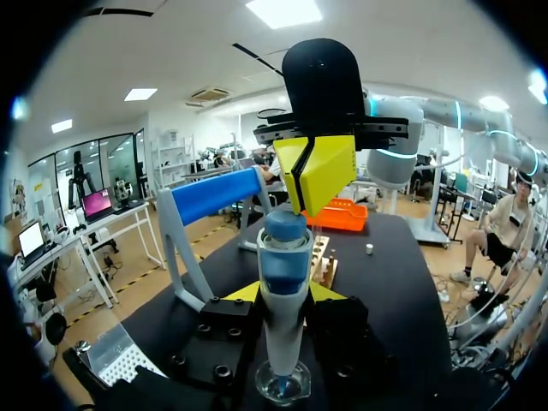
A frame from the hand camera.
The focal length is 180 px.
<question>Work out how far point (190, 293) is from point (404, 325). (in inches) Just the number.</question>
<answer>19.8</answer>
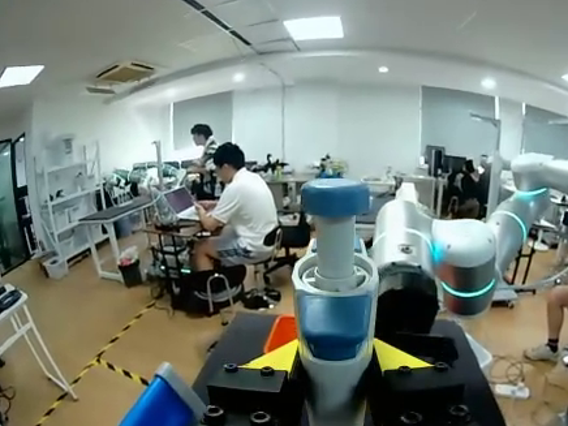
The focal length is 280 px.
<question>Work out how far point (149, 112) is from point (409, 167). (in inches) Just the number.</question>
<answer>221.3</answer>
